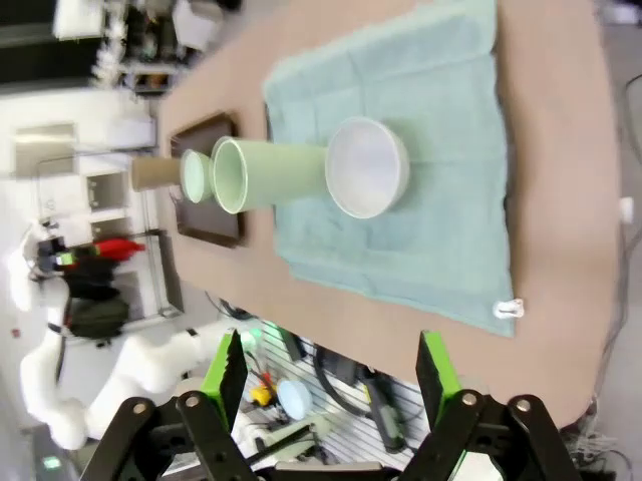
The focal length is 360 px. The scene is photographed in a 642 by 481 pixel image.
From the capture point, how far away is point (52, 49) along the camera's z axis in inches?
110.22

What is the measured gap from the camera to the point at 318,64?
1.514ft

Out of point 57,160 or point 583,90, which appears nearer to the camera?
point 583,90

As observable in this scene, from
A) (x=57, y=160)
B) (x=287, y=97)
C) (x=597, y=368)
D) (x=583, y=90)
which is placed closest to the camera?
(x=583, y=90)

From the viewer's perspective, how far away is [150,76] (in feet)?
9.716

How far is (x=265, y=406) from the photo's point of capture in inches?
40.07

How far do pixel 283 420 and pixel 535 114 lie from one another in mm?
1012

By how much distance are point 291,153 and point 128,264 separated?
418.0cm

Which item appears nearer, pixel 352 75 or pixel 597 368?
pixel 597 368

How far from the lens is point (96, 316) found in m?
3.546

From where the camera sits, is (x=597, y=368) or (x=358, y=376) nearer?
(x=597, y=368)

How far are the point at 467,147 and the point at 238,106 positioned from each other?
0.498m

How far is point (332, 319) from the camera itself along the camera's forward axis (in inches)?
22.97

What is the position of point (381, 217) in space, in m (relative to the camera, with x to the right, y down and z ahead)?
(0.074, -0.038, 0.456)

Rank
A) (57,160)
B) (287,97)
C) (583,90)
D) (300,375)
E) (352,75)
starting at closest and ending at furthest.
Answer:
1. (583,90)
2. (352,75)
3. (287,97)
4. (300,375)
5. (57,160)

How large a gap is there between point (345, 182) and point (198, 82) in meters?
0.600

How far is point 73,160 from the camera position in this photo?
3274 millimetres

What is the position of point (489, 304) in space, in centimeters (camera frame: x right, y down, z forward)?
(17.6, 5.9, 35.8)

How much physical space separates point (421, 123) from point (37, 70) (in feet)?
14.378

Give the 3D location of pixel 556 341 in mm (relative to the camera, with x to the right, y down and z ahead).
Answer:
(241, 96, 317)

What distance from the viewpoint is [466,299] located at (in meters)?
0.376

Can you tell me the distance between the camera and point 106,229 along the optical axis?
365.2cm

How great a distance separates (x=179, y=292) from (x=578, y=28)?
4.380m
